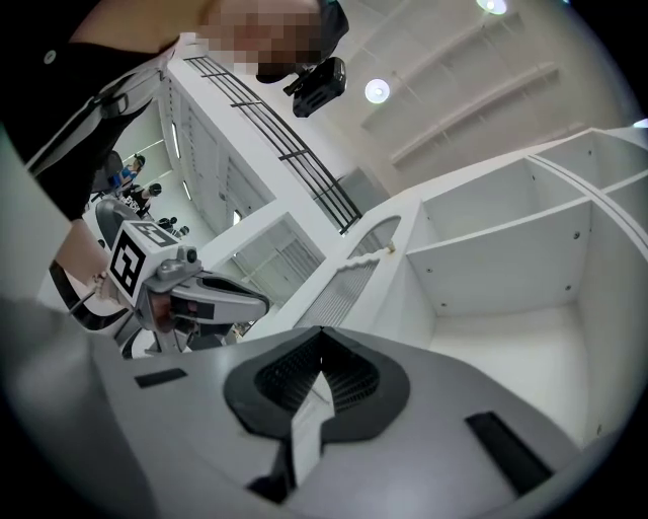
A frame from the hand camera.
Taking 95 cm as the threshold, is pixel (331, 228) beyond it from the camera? Yes
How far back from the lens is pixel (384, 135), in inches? Approximately 127.3 in
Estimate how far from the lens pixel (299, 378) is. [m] Approximately 0.079 m
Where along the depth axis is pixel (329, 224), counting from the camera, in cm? Approximately 212.5 cm
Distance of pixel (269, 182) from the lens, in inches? Approximately 69.0 in
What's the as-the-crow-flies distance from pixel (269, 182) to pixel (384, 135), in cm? Approximately 347.3 cm
